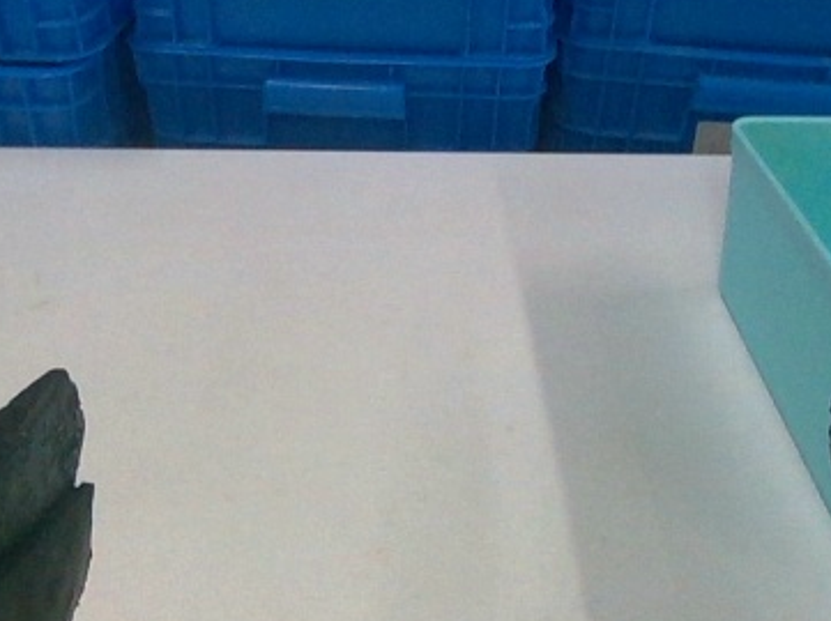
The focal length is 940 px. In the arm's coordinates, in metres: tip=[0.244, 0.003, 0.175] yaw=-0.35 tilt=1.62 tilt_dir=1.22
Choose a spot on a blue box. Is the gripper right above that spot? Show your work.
Blue box: pixel (783, 290)
Where the gripper would land: below the picture
Gap right in the picture ≈ 0.170 m
Gap up in the picture ≈ 0.267 m
Picture right, in the arm's axes = (cos(yaw), sin(yaw)) = (cos(-0.35), sin(-0.35)) = (0.939, -0.343)
Picture up, in the arm's axes = (-sin(yaw), cos(yaw)) = (0.343, 0.939)
Move = gap right · picture right + gap up · picture up = 0.170 · (0.939, -0.343) + 0.267 · (0.343, 0.939) = (0.251, 0.192) m
Goal = tip + move = (0.244, 0.003) + (0.251, 0.192) = (0.495, 0.195) m
Distance to move = √(0.251² + 0.192²) = 0.316 m
Lined up (within 0.02 m)? 0.316 ≥ 0.02, so no
